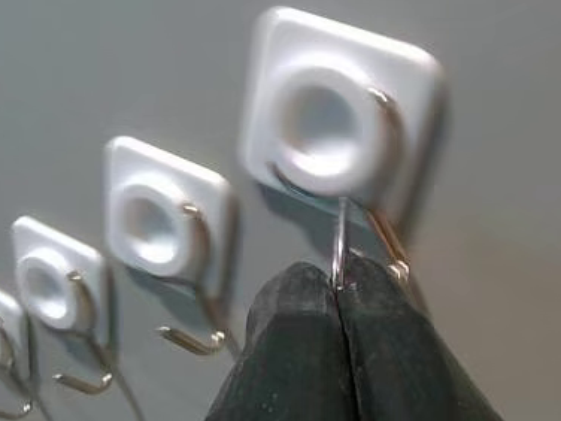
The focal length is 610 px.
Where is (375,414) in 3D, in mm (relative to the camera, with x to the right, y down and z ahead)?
(10, 22, 62)

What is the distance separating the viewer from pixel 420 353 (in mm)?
68

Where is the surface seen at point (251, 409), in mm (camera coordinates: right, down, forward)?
(-3, 21, 62)

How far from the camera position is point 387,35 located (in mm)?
120

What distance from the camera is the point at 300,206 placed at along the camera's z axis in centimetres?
14.4

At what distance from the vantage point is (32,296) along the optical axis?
8.01 inches

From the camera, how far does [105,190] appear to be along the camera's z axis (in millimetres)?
179

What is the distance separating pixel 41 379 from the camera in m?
0.235

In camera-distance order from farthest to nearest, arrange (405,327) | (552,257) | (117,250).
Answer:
1. (117,250)
2. (552,257)
3. (405,327)

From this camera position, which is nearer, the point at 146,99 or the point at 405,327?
the point at 405,327

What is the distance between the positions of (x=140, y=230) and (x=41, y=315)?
0.062m

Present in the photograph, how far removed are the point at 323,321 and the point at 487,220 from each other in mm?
61

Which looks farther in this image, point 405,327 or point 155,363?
point 155,363

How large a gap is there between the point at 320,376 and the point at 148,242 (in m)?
0.112

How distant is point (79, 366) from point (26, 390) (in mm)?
42

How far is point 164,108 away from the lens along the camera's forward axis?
6.17 inches

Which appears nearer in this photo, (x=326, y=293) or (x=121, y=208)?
(x=326, y=293)

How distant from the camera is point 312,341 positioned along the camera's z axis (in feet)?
0.230

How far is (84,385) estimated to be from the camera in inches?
8.61

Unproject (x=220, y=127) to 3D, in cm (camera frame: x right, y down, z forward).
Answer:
(-1.5, -2.0, 14.9)

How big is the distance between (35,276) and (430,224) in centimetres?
13.8

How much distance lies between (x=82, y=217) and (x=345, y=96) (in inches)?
4.01

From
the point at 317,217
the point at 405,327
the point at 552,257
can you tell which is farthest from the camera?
the point at 317,217
